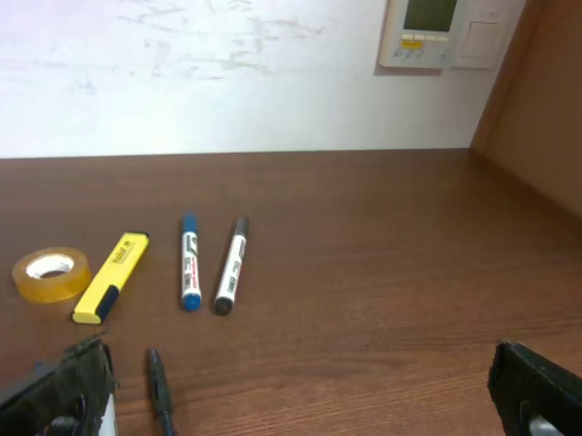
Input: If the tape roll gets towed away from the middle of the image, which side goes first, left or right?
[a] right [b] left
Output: b
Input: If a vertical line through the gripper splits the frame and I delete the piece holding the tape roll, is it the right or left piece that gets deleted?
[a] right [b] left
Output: b
